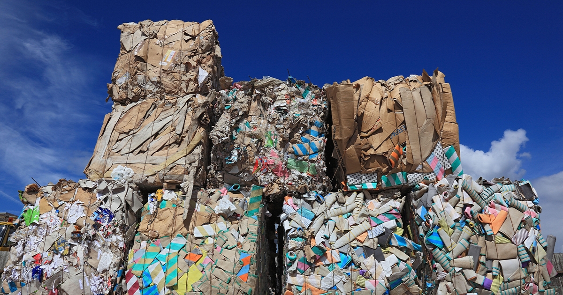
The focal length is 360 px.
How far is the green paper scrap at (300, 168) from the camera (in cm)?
275.6
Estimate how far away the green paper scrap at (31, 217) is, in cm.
278.1
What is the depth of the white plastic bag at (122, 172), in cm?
286.3
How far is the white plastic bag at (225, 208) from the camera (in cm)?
270.5
